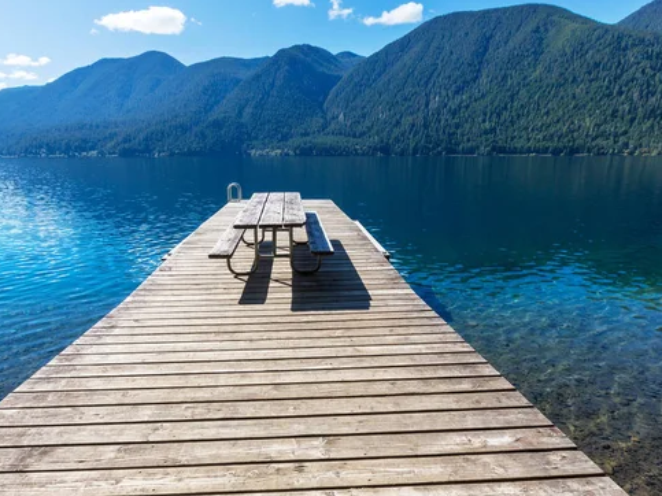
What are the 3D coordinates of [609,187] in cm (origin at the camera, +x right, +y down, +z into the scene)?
(3147, -692, 4801)

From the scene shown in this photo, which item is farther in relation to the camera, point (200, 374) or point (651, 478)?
point (651, 478)

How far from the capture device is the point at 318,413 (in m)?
3.79

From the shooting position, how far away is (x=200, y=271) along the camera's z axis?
880cm

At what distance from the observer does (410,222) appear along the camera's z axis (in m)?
27.2

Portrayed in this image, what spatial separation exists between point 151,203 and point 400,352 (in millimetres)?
36974

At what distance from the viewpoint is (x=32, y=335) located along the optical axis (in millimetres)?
9898

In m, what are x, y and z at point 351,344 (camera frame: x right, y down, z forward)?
(0.26, 1.27, 5.33)

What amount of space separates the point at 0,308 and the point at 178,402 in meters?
11.1

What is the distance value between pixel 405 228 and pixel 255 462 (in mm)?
22945

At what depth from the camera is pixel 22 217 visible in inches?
1114

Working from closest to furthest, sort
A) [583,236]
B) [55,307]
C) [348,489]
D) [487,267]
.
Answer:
[348,489] < [55,307] < [487,267] < [583,236]

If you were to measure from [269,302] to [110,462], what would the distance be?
4.04 m

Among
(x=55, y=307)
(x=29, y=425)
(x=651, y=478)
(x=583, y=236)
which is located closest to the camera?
(x=29, y=425)

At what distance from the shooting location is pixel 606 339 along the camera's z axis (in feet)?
34.7

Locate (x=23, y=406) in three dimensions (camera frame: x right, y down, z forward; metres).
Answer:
(-3.03, 1.56, 3.78)

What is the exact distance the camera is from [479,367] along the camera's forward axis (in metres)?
4.74

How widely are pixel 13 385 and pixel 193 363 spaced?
6.13 meters

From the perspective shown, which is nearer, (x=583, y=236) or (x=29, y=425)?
(x=29, y=425)

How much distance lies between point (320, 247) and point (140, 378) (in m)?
4.41

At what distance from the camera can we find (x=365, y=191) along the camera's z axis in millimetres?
45580

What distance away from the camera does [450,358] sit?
4.95 metres

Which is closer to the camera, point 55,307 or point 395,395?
point 395,395
